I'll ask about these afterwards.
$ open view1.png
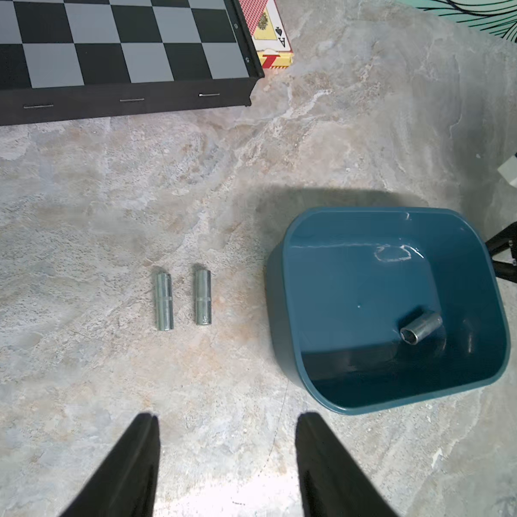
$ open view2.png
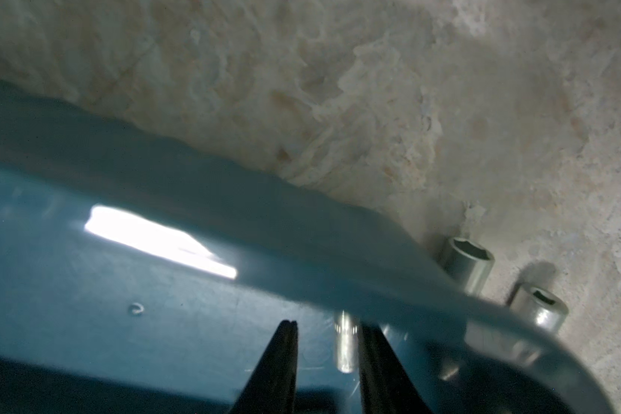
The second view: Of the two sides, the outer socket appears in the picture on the right.
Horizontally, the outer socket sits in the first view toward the left.
